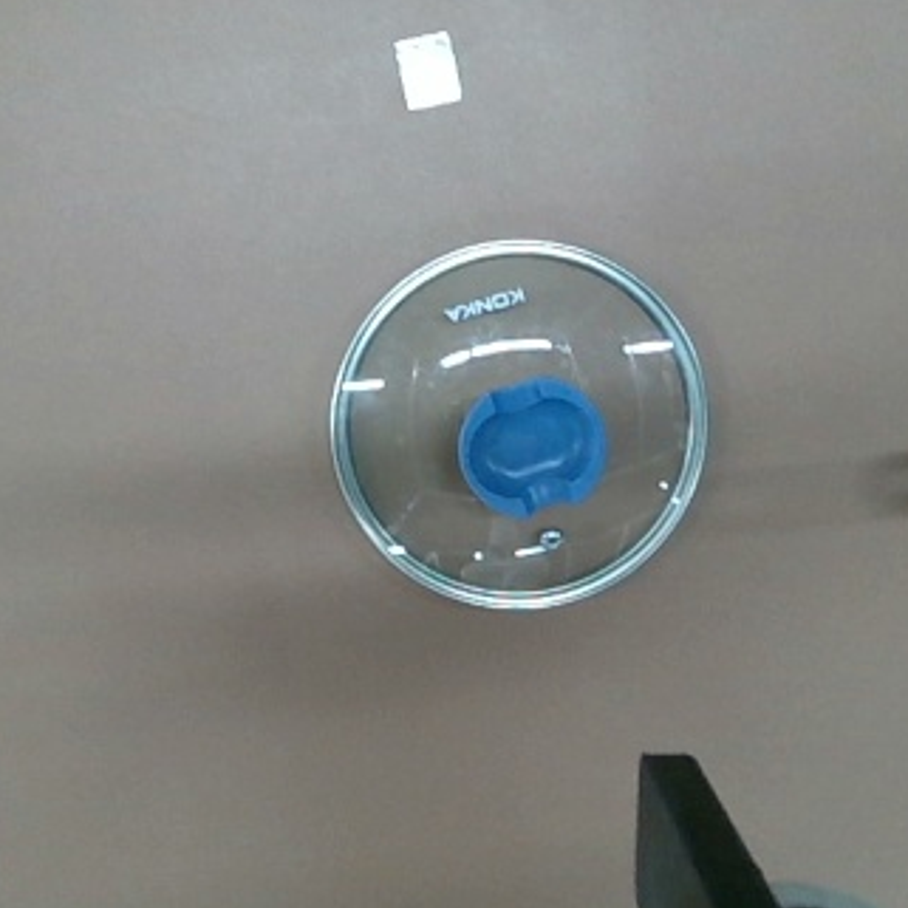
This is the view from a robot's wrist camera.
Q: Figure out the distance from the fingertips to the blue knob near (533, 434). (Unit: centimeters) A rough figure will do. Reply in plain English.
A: The gap from the gripper tips to the blue knob near (533, 434) is around 30 centimeters.
